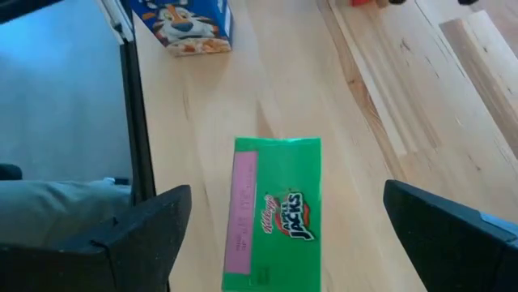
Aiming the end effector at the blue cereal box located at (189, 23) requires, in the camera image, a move up.
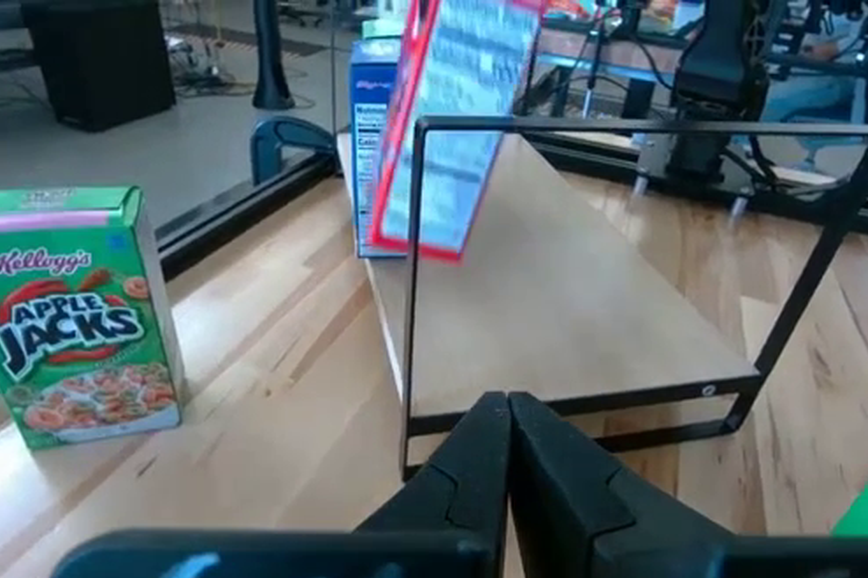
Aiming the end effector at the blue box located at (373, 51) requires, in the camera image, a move up.
